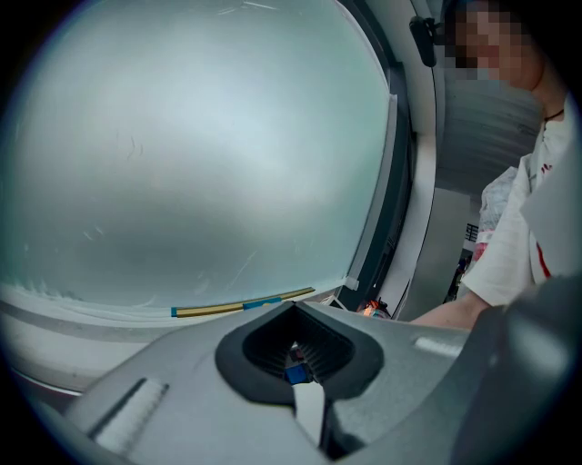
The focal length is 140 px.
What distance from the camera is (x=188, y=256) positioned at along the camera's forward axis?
17.5 cm

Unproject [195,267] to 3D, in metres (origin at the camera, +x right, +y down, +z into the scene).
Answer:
(-0.152, 0.055, 0.186)

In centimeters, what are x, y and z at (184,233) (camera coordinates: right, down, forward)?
(-15.3, 0.2, 16.4)

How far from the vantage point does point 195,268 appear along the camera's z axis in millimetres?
185

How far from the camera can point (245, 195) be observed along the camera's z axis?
0.212 m

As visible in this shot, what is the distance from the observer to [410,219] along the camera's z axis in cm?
119.4

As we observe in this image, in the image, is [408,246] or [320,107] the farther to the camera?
[408,246]

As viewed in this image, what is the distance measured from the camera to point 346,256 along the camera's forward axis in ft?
1.874

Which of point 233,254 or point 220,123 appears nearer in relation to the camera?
point 220,123

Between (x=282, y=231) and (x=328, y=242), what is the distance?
0.204 m

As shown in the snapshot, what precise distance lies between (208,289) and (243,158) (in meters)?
0.227

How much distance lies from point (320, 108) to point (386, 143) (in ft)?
1.945

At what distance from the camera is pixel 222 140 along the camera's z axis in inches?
6.29

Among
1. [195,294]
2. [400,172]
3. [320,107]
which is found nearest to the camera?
[195,294]

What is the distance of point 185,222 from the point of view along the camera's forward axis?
0.162 m

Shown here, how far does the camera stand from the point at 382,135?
0.554m

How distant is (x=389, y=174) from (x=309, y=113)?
0.572 m

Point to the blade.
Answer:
(238, 308)
